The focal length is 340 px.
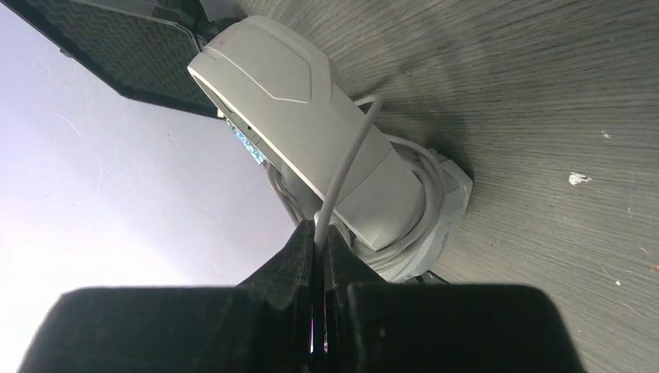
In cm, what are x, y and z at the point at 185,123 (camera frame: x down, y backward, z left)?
(-13.9, -69.1, 28.9)

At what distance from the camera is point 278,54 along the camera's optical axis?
0.15 meters

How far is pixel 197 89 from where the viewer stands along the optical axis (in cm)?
57.2

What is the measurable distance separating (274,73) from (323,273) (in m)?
0.09

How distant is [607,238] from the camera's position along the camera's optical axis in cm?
14.6

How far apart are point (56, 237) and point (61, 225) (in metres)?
0.03

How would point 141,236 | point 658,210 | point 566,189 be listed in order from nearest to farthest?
point 658,210
point 566,189
point 141,236

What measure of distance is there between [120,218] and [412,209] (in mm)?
694

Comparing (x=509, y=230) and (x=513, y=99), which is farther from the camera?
(x=509, y=230)

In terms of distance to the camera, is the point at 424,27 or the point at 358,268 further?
the point at 424,27

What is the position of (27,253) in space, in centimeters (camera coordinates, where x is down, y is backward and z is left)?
(12.0, -63.2, 56.7)

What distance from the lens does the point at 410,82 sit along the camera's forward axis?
7.49 inches

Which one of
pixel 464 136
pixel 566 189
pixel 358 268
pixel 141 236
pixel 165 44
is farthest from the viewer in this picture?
pixel 141 236

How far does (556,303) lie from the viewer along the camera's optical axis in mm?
217

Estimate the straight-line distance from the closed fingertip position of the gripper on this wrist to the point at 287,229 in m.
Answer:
0.68

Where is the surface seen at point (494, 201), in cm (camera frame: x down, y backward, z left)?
(0.7, -20.0, -10.1)

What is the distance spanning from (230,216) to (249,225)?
5.1cm

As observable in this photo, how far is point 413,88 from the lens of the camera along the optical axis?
192 millimetres

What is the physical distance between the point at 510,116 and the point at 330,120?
0.08 metres

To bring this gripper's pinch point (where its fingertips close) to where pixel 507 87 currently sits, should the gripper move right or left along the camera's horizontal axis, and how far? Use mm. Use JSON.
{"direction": "right", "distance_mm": 78}

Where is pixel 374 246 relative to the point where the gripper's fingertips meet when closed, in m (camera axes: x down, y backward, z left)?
(0.009, -0.012, -0.026)

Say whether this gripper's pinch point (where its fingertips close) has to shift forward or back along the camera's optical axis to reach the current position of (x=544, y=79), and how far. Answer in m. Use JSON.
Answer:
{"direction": "back", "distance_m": 0.028}

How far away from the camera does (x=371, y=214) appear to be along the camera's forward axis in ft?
0.50

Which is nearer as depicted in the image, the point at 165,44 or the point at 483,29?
the point at 483,29

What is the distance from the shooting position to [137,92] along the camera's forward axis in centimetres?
62.5

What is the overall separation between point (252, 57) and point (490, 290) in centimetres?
14.0

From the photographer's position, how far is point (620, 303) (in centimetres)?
16.7
